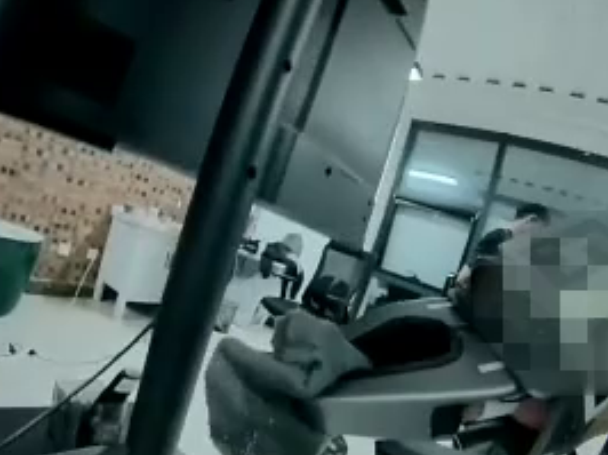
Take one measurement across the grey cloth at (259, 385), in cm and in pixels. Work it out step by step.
Real span ≈ 5.9 cm
Edges: (210, 358), (316, 417)
Apparent span = √((316 - 210)² + (417 - 358)²) = 121 px
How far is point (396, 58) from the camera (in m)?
0.572
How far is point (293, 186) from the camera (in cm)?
44.8
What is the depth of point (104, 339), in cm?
210.1
